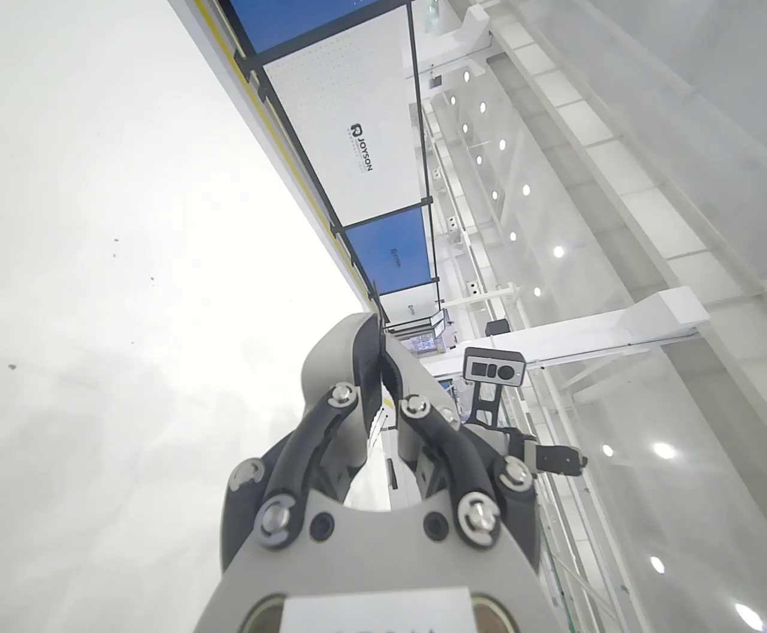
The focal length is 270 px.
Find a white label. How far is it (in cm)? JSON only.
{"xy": [424, 609], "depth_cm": 4.6}
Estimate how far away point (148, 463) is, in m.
0.164
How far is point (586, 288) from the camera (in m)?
4.083
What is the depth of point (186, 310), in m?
0.215
